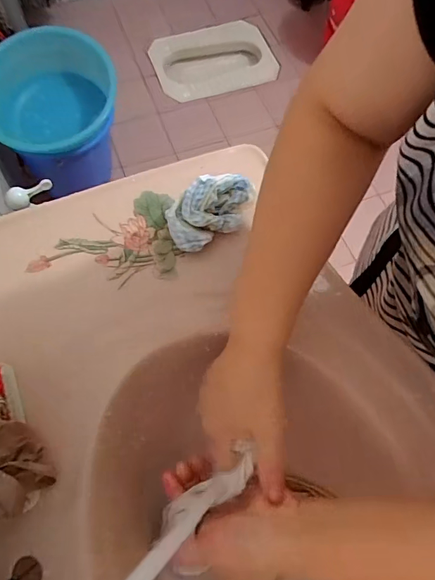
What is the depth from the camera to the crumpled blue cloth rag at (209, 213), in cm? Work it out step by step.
Edges: (168, 231), (251, 184)
Actual span across the line of sight ≈ 10.4 cm
Span in pixels = √((251 − 168)² + (231 − 184)²) = 95 px
Focal length ≈ 410 px
Depth = focal length × actual span / span in pixels = 410 × 10.4 / 95 = 44.9 cm
